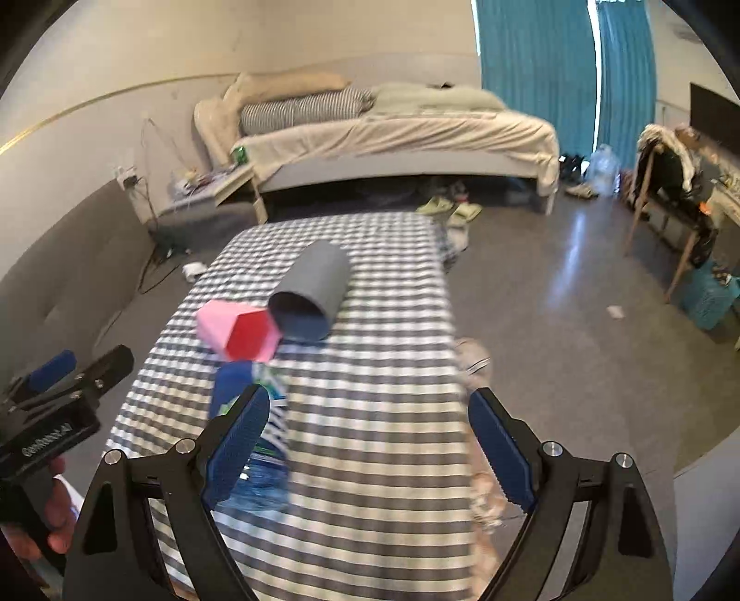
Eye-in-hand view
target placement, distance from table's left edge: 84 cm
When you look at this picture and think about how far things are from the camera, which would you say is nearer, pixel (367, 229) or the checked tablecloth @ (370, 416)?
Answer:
The checked tablecloth @ (370, 416) is closer to the camera.
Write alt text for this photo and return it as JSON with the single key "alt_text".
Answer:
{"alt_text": "A gripper's view of a table with a checked cloth holding a grey cup, a pink cup and a bottle, with a bed and blue curtains in the room behind."}
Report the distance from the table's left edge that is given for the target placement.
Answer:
The target placement is given as 84 cm from the table's left edge.
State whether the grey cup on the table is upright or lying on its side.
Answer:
Lying on its side
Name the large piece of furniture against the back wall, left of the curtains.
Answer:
It is a bed.
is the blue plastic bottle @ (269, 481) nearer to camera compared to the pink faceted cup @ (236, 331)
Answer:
Yep.
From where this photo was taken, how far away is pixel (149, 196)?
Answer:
I'd estimate 988 mm.
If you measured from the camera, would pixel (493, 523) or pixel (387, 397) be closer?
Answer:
Pixel (387, 397) is closer to the camera.
